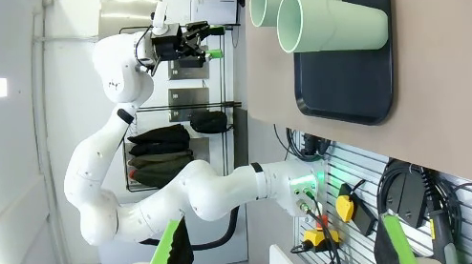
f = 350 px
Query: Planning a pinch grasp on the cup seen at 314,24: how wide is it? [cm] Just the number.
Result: 7
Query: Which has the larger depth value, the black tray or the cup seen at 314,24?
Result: black tray
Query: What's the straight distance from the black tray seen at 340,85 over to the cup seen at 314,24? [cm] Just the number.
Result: 23
